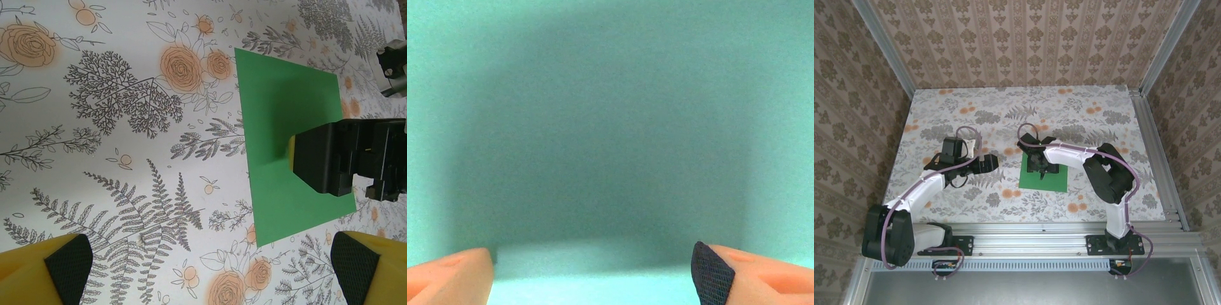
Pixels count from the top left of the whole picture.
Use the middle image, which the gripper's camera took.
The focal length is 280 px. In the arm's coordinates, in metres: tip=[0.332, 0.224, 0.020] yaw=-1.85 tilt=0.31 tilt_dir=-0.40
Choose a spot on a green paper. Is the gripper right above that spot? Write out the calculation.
Green paper: pixel (589, 92)
Where the gripper would land: (594, 248)
Error right in the picture ≈ 0.000 m
Error up in the picture ≈ 0.056 m
Picture right, in the arm's axes = (cos(yaw), sin(yaw)) = (cos(-1.85), sin(-1.85)) = (-0.276, -0.961)
Picture up, in the arm's axes = (-sin(yaw), cos(yaw)) = (0.961, -0.276)
Move = error right · picture right + error up · picture up = 0.000 · (-0.276, -0.961) + 0.056 · (0.961, -0.276) = (0.054, -0.015) m
Target = tip + move = (0.332, 0.224) + (0.054, -0.015) = (0.386, 0.209) m
Length of the move = √(0.054² + (-0.015)²) = 0.056 m
Lined up (within 0.02 m)? 0.056 ≥ 0.02, so no
